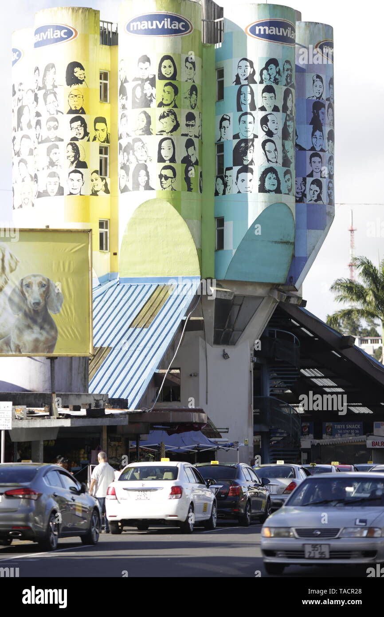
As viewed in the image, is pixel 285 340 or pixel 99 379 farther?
pixel 285 340

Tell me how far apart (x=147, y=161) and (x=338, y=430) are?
78.3 feet

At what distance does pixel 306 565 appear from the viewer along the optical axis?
42.5ft

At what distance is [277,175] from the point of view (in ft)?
155

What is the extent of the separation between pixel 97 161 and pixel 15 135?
5.44 meters

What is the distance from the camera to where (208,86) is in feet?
159

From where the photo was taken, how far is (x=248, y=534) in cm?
2169

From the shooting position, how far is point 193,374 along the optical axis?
1935 inches

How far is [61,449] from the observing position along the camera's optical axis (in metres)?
34.5

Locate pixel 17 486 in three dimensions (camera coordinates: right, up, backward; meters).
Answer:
(-2.82, -2.88, -16.75)

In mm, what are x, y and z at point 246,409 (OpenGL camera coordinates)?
(2634, -4871, -50188)

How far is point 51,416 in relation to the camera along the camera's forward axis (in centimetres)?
2869

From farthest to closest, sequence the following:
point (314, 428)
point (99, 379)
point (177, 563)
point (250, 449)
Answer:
1. point (314, 428)
2. point (250, 449)
3. point (99, 379)
4. point (177, 563)

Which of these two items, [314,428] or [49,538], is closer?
[49,538]

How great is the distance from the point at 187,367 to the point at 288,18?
55.9 ft

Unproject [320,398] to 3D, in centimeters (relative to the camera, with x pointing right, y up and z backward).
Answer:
(792, -557, -6388)

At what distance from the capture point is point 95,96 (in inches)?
1938

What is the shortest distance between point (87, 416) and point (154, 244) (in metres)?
17.3

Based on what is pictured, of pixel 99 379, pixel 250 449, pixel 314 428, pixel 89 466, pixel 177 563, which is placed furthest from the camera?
pixel 314 428

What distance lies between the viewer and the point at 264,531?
13.4 metres

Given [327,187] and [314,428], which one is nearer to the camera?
[327,187]

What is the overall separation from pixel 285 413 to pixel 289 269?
774 centimetres

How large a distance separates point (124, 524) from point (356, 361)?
122 feet
